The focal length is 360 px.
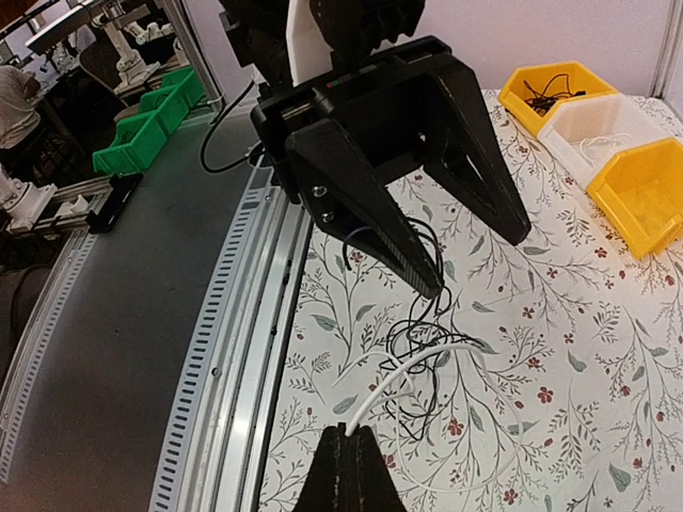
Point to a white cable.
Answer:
(395,376)

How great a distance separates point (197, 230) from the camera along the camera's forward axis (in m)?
0.546

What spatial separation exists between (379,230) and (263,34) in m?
0.145

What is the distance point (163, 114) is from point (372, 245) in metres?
0.786

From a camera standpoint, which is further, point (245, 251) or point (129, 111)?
point (129, 111)

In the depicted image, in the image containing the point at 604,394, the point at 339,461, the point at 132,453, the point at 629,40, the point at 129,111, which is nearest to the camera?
the point at 339,461

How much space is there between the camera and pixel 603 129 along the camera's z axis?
1.538 feet

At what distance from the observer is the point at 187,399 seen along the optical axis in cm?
38.0

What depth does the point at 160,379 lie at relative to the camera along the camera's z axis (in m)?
0.403

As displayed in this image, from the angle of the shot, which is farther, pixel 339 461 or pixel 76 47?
pixel 76 47

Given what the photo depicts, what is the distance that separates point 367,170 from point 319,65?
5.7cm

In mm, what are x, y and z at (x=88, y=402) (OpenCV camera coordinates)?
(-362, 212, 400)

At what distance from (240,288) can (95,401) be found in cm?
27.4

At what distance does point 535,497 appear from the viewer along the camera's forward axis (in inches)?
9.72

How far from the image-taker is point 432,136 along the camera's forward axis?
167 mm

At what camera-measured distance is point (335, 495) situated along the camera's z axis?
2.44 inches

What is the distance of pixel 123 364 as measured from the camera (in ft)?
1.400

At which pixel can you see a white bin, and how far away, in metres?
(601, 124), 0.460 metres

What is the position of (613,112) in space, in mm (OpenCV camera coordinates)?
(434, -226, 442)
